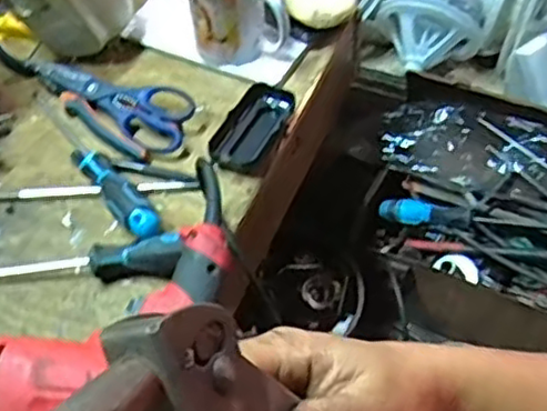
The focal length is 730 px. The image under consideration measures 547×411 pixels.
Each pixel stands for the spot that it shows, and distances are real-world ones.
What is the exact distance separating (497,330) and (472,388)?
1.801 feet

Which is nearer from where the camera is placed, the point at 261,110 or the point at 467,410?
the point at 467,410

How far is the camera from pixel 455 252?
92.7cm

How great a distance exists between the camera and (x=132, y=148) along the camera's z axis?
72.3 centimetres

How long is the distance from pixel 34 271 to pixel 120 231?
80 mm

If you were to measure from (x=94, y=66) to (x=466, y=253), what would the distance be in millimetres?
508

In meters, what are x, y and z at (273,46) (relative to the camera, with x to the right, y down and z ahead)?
(0.000, -0.175, 0.790)

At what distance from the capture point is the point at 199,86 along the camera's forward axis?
80.1 centimetres

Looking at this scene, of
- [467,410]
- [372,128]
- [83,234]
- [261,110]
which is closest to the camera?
[467,410]

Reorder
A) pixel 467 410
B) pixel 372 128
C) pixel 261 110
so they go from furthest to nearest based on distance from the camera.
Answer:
pixel 372 128 → pixel 261 110 → pixel 467 410

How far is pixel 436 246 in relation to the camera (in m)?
0.933

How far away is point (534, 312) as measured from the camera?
842 millimetres

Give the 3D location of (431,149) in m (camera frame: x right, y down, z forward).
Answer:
(0.202, -0.073, 0.925)

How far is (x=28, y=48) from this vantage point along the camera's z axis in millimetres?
856

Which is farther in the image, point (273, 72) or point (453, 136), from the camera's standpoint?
point (453, 136)

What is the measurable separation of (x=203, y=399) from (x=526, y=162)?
754 mm

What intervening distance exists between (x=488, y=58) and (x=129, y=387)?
0.913 metres

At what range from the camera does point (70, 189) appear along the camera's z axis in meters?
0.701

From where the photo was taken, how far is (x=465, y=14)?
0.945m

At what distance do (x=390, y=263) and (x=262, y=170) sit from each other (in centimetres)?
25.3

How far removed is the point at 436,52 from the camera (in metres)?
0.958

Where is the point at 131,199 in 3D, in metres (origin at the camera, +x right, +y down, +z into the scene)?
(-0.124, -0.006, 0.642)

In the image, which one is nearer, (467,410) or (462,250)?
(467,410)
